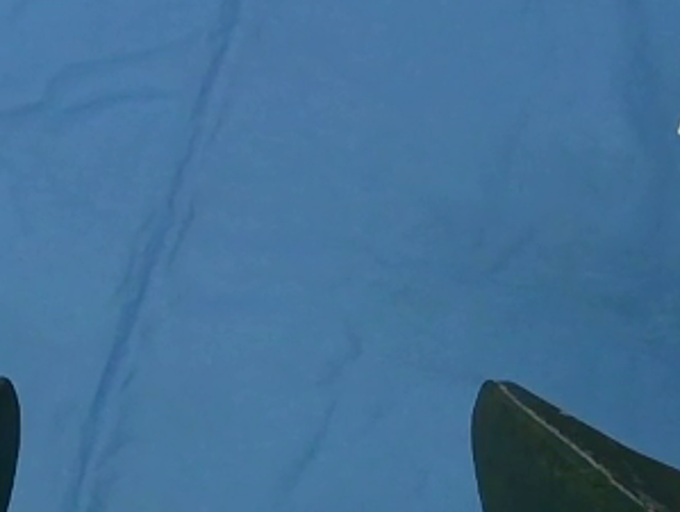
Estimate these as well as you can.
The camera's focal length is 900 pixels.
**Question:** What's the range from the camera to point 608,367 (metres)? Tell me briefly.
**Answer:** The depth of point 608,367 is 0.353 metres.

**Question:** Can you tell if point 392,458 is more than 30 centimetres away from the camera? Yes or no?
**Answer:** yes

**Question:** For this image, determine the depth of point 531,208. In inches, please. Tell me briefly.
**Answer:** The camera is separated from point 531,208 by 14.6 inches.

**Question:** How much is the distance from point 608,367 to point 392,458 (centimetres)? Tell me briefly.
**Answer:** The segment joining point 608,367 and point 392,458 has a length of 9.0 centimetres.

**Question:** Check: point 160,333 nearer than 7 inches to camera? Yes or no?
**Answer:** no

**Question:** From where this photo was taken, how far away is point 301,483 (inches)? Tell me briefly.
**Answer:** In this image, the depth of point 301,483 is roughly 14.4 inches.

